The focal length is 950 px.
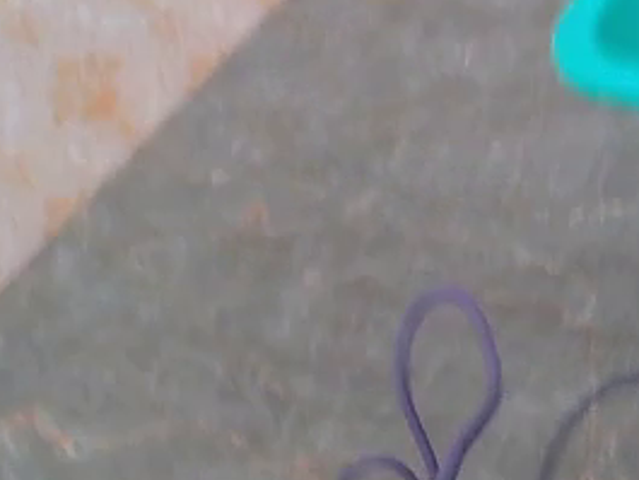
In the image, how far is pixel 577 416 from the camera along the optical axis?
306 mm

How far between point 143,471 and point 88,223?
23.7cm

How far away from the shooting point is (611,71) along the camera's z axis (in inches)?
9.53

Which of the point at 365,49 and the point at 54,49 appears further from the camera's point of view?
the point at 54,49

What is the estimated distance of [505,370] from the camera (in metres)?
0.340

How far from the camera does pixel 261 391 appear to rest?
415 mm

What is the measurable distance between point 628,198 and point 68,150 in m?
0.436

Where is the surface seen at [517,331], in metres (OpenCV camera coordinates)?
(0.074, 0.034, 0.348)

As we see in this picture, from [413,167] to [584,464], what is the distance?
0.200 metres

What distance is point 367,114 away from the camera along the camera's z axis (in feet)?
1.687

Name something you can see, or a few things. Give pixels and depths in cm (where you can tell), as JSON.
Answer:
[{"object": "thin purple cable", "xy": [442, 411]}, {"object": "desk", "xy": [191, 220], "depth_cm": 55.0}]

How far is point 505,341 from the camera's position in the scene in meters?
0.349

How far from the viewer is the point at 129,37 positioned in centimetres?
68.6

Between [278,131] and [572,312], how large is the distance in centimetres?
26.3

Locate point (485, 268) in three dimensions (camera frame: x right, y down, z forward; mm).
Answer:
(68, 12, 382)

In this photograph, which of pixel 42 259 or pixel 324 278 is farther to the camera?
pixel 42 259

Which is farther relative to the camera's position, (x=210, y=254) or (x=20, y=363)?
(x=20, y=363)

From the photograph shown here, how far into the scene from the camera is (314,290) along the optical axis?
44.0cm
